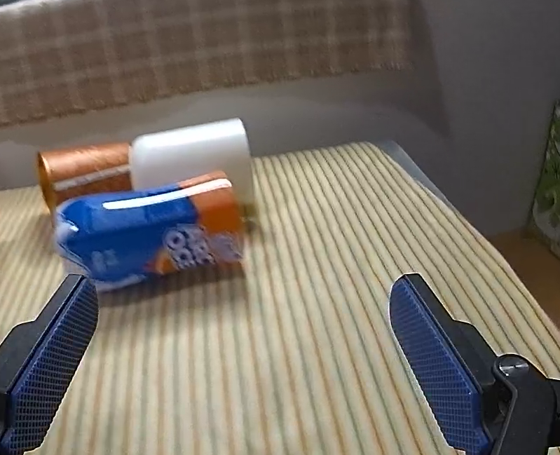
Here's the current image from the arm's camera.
Find the real distance, not the image one, between the spot at (x=175, y=282) and the spot at (x=497, y=174). Use mm. Digits only. 544
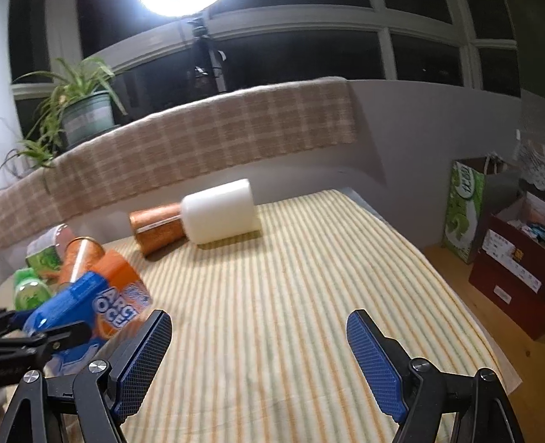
Find the real distance, not the image one, between the spot at (x=92, y=147) and the spot at (x=438, y=288). Use mm. Digits only. 559
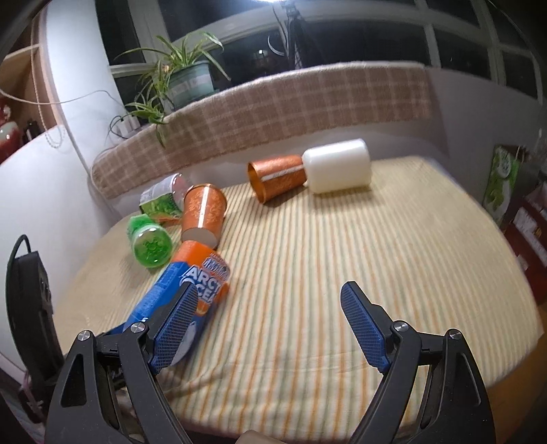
Find the real distance, not the image one, between the spot at (x=115, y=184) and the spot at (x=127, y=248). Use mm. Digits only. 265
